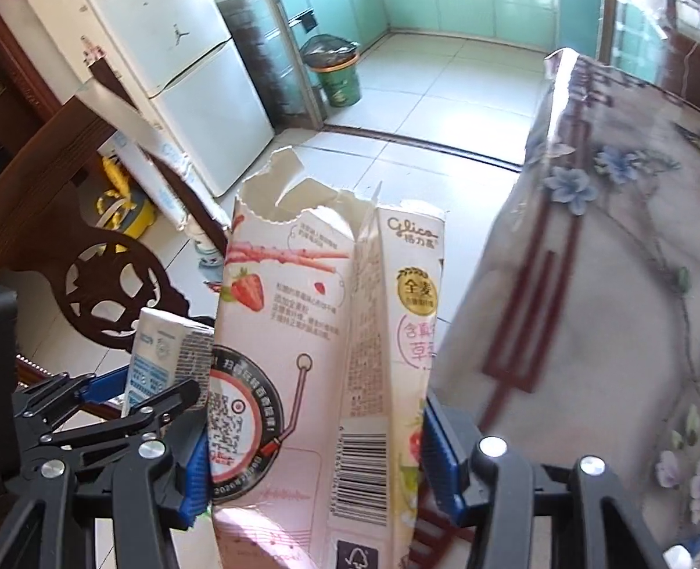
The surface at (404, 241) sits 4 in from the camera.
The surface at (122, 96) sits 13 in from the camera.
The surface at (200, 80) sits 47 in from the camera.
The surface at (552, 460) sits 8 in from the camera.
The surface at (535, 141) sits 14 in from the camera.
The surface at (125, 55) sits 35 in from the camera.
